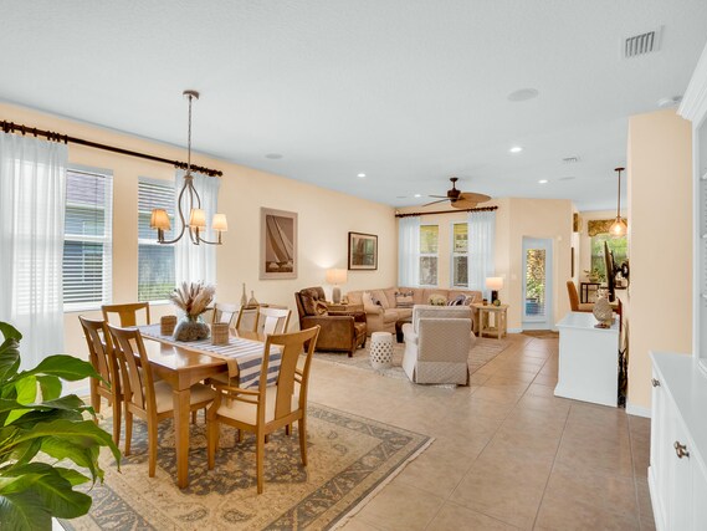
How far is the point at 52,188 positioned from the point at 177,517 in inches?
126

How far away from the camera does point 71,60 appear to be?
8.31 feet

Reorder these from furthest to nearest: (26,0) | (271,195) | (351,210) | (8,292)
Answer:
(351,210)
(271,195)
(8,292)
(26,0)

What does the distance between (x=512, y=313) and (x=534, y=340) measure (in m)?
0.83

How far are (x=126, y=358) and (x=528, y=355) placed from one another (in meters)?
5.59

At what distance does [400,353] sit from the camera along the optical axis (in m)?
5.83

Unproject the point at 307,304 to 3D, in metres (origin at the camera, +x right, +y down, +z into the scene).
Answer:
(-0.75, 0.62, 5.98)

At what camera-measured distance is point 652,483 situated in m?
2.30

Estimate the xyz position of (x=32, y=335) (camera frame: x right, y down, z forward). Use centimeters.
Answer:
(-298, 65, 331)

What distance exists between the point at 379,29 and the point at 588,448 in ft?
11.0

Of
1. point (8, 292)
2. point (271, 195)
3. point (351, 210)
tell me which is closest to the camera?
point (8, 292)

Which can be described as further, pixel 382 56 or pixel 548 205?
pixel 548 205

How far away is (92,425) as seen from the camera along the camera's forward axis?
2.57 feet

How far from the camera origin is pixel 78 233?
12.3 ft

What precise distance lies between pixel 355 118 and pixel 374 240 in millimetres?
4901

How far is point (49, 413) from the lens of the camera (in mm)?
795

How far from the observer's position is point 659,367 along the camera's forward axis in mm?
2092

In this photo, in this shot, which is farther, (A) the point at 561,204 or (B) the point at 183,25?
(A) the point at 561,204

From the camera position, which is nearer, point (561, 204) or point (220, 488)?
point (220, 488)

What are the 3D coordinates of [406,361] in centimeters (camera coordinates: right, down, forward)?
(67, 121, 474)

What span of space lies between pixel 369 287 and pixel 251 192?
3.78 m

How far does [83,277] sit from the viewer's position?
3.79 metres

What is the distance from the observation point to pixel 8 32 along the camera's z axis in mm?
2218
